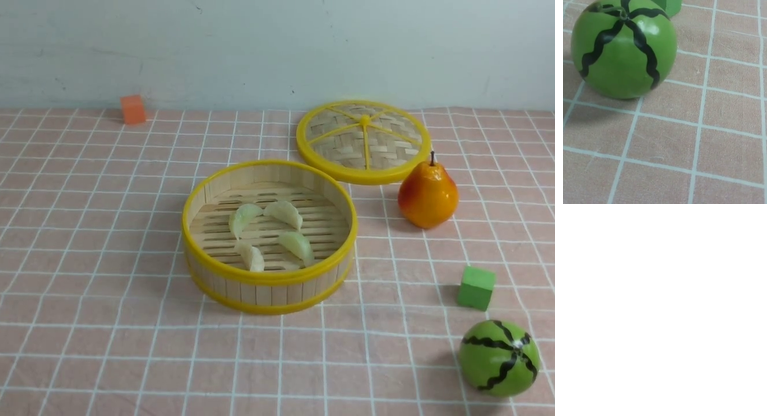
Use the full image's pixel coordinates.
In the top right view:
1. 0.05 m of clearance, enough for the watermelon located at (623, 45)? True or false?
false
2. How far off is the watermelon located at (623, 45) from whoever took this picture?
0.225 m
